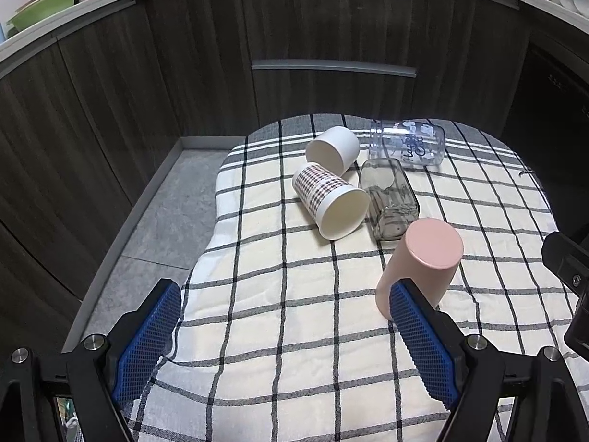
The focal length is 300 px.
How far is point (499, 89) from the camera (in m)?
0.831
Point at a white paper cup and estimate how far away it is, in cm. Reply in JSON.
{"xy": [335, 204], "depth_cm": 33.4}
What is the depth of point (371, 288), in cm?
32.2
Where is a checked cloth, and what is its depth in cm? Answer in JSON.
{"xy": [284, 389], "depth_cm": 24.8}
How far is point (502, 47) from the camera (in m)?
0.719
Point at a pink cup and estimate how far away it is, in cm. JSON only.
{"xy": [428, 254], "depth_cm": 22.7}
